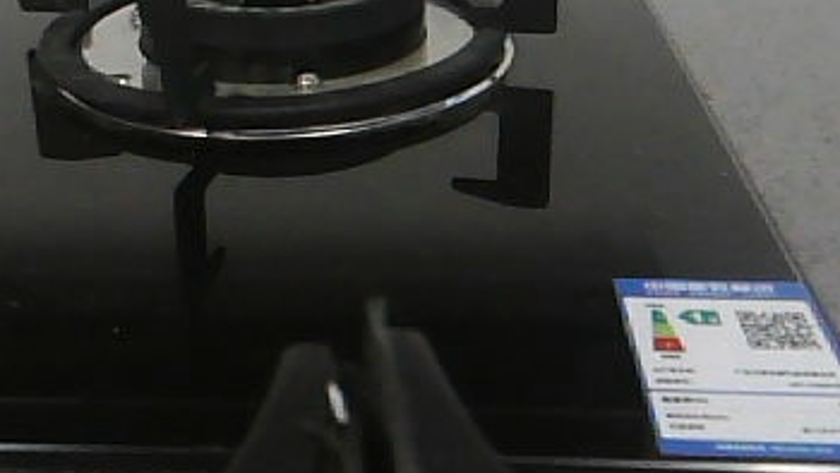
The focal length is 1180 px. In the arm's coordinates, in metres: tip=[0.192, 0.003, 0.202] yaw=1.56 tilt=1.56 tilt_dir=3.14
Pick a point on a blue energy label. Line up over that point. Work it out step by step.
Blue energy label: pixel (750, 368)
Spot straight below the gripper: below the picture
Offset right in the picture ≈ 0.082 m
Offset up in the picture ≈ 0.125 m
Picture right, in the arm's axes = (cos(yaw), sin(yaw)) = (cos(1.56), sin(1.56)) = (0.011, 1.000)
Picture up, in the arm's axes = (-sin(yaw), cos(yaw)) = (-1.000, 0.011)
Move = offset right × picture right + offset up × picture up = 0.082 × (0.011, 1.000) + 0.125 × (-1.000, 0.011) = (-0.124, 0.083) m
Target = tip + move = (0.192, 0.003) + (-0.124, 0.083) = (0.068, 0.086) m
Length of the move = √((-0.124)² + 0.083²) = 0.149 m
Lined up to begin with (within 0.02 m)? 0.149 ≥ 0.02, so no
